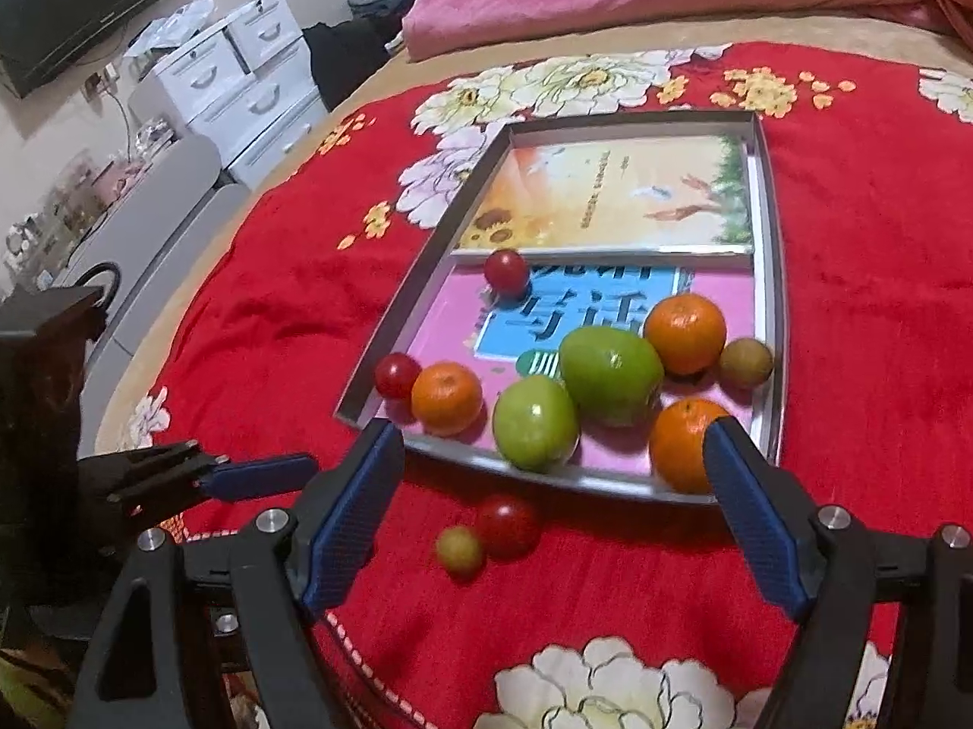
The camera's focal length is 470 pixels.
<question>Before I pick it up, is the large green fruit located at 609,369 wider than 9.6 cm? Answer yes or no.</question>
<answer>no</answer>
<question>The large green fruit located at 609,369 is how far from the red fruit located at 508,523?</question>
<answer>Just about 8 cm.</answer>
<question>i need the depth for the large green fruit located at 609,369</question>
<answer>The large green fruit located at 609,369 sits about 20 cm away.</answer>
<question>Please report the distance between the lens and the red fruit located at 508,523.</question>
<answer>I'd estimate 19 cm.</answer>
